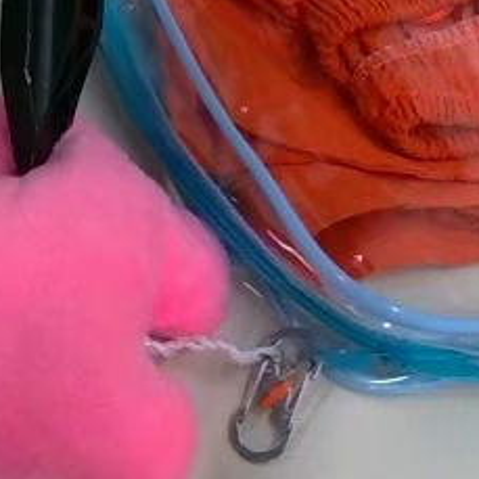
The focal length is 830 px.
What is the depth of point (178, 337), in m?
0.20
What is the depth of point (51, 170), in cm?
17.2
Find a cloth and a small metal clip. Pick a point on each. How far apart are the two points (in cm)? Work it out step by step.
Cloth: at (67, 262), depth: about 15.8 cm
Small metal clip: at (277, 383), depth: about 21.3 cm
Difference in the image plane: about 5.5 cm
Depth difference = 21.3 - 15.8 = 5.5 cm
Total distance = sqrt(difference in the image plane^2 + depth difference^2) = sqrt(5.5^2 + 5.5^2) = 7.8 cm
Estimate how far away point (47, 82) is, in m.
0.17
